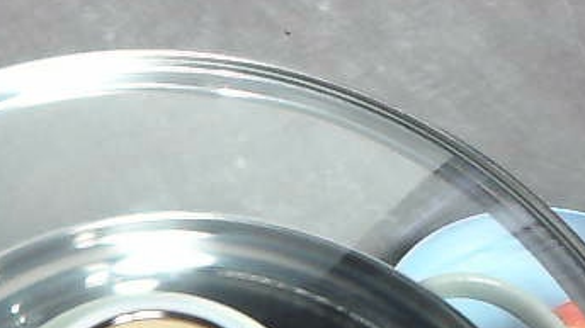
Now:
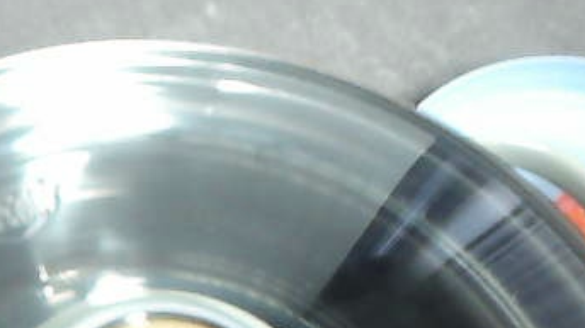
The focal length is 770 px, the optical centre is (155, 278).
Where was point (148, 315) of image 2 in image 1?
moved
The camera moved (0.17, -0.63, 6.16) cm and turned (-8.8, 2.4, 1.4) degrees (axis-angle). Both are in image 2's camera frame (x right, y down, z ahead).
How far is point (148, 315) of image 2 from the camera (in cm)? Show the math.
Match in image 1: it moved, so can't triangulate
Depth ≈ 12.1 cm
